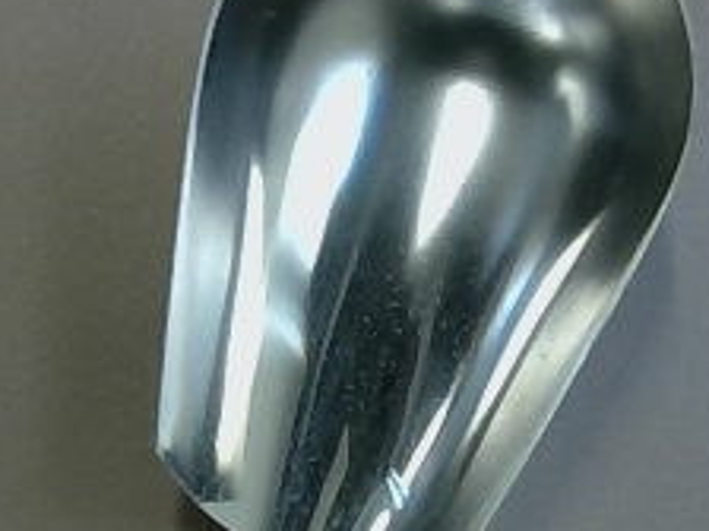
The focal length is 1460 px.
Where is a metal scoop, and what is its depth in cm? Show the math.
Position in the image: (438, 131)
Edge pixels: (204, 60), (683, 128)
Span in the image = √((683 − 204)² + (128 − 60)²) = 484 px
Physical span ≈ 9.7 cm
Depth = focal length × physical span ÷ span in the image = 1460 × 9.7 ÷ 484 = 29.3 cm
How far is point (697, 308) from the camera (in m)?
0.33
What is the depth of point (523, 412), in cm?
29.5
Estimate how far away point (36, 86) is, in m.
0.33
